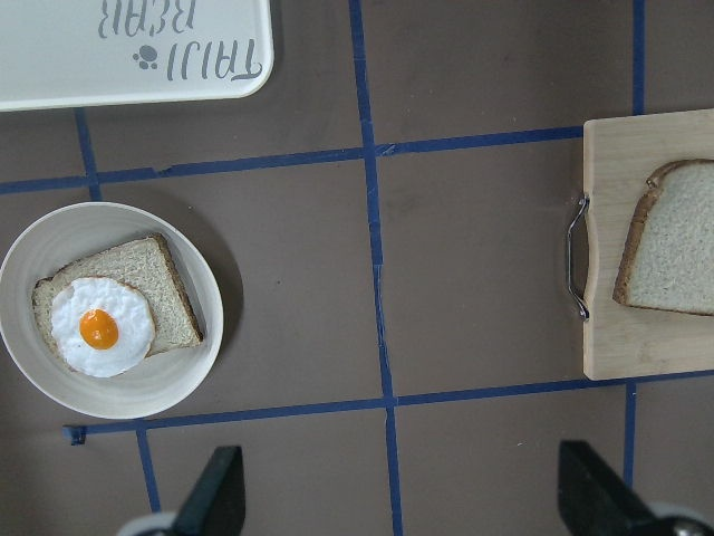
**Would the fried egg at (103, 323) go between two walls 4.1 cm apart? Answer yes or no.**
no

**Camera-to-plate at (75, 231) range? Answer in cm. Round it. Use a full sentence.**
Along the camera's viewing axis, the plate at (75, 231) is 45 cm out.

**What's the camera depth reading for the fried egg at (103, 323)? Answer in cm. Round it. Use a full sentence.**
From the lens, the fried egg at (103, 323) is about 45 cm away.

